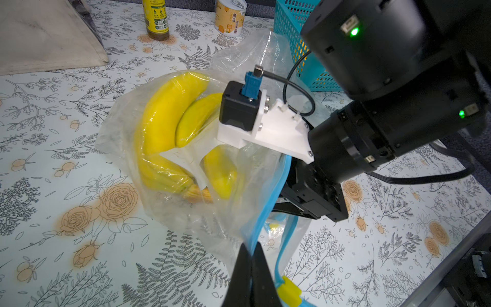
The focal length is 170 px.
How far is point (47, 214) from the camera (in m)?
0.19
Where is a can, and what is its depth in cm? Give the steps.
Location: (224, 23)
Opposite edges: (215, 17), (244, 18)
Size in the image = √((244 - 215)² + (18 - 17)²) = 29 px
Physical size ≈ 7.1 cm
Depth = focal length × physical size / size in the image = 170 × 7.1 / 29 = 41.6 cm
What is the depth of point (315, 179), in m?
0.15
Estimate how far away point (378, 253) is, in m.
0.27
